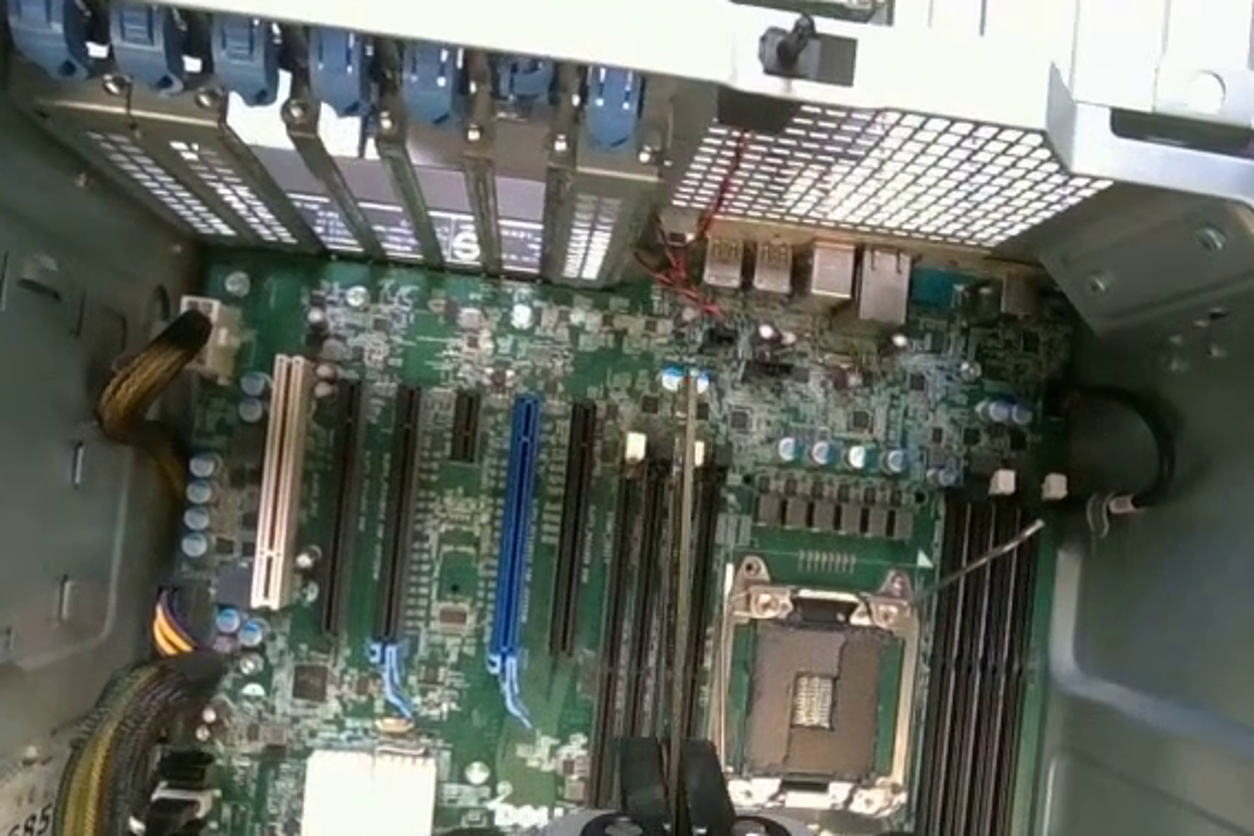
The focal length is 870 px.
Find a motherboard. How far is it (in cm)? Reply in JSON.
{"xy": [507, 524], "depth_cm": 30.4}
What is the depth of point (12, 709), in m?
0.22
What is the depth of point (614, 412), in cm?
31.7
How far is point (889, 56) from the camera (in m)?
0.17
